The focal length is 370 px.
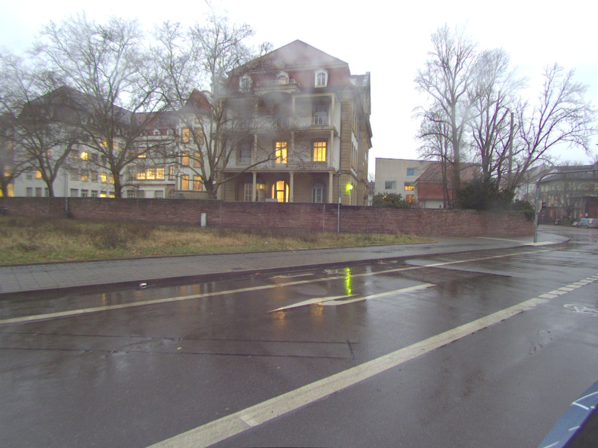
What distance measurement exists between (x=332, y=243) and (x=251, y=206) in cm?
1540

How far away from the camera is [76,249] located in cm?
1115

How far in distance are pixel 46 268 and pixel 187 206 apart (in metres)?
25.4

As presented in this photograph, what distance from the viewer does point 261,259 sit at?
1187 centimetres

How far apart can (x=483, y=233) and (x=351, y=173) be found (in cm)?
1556

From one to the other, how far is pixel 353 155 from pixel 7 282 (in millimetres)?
42422

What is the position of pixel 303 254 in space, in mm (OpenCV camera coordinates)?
(161, 1071, 13671)

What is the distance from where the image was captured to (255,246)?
47.6 ft

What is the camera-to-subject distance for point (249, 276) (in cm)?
984

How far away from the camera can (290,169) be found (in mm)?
41356

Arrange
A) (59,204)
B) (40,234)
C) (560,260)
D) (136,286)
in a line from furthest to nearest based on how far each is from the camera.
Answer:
(59,204) > (560,260) > (40,234) > (136,286)

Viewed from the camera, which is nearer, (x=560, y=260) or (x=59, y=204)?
(x=560, y=260)

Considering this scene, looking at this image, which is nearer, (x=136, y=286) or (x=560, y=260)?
(x=136, y=286)

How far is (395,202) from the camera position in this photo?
3076 cm

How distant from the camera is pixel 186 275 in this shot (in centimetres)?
890

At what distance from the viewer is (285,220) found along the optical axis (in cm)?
3132

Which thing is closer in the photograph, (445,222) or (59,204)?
(445,222)

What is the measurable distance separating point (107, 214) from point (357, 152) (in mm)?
32829

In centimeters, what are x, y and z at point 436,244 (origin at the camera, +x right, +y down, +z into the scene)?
(746, 109, 2045)

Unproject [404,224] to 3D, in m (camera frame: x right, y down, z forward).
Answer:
(8.78, 0.07, 31.05)

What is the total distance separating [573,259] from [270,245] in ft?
41.1

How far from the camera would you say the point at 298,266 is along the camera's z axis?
11.3m

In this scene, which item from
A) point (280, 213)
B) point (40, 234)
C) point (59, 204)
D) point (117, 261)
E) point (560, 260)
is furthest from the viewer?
point (59, 204)
